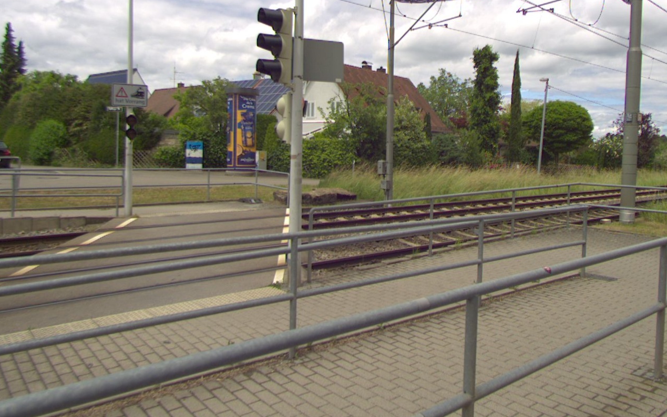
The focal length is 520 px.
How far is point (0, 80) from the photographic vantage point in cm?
5345

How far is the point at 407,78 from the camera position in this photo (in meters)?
49.3

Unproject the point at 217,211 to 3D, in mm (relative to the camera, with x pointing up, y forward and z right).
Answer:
(-52, 13305, -2885)

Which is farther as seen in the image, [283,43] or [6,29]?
[6,29]

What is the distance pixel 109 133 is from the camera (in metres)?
26.9

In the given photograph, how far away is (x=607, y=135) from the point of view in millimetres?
47442

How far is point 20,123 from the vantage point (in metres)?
30.6

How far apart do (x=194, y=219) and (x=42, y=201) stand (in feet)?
14.7

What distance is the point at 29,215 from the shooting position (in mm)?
10918

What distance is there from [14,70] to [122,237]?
181 ft

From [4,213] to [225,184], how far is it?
25.1ft

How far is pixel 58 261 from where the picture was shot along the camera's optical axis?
7.80 metres

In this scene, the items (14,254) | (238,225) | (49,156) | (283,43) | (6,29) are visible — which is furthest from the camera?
(6,29)

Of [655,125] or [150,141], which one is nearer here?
[150,141]

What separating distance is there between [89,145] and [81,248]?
20.3 meters

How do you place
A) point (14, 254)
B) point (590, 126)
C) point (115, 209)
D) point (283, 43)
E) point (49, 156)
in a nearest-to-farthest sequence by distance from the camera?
point (283, 43) < point (14, 254) < point (115, 209) < point (49, 156) < point (590, 126)

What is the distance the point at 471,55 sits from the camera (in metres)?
35.3

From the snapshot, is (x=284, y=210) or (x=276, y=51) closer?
(x=276, y=51)

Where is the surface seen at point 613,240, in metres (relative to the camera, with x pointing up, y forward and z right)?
(-0.54, 9.06, 4.96)

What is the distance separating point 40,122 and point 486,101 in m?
27.0

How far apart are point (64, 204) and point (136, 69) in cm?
7296

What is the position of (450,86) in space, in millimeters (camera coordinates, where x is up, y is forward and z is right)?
(13155, 57087, 13179)

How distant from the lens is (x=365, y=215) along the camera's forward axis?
15.1 metres
